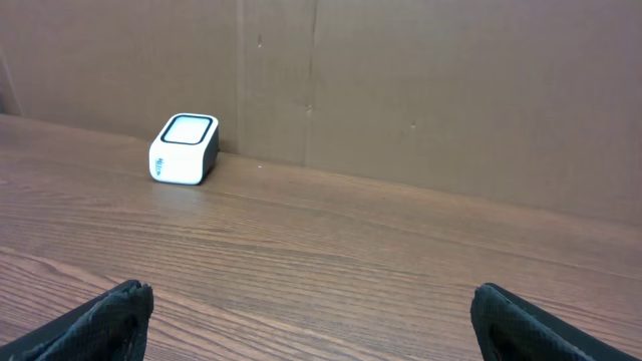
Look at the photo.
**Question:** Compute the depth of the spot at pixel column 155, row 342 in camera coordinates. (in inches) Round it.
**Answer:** 11 in

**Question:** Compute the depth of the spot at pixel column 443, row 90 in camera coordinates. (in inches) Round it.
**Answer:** 22 in

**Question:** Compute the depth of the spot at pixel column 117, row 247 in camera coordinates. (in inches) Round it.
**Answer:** 15 in

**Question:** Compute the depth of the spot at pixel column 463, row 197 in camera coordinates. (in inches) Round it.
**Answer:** 24 in

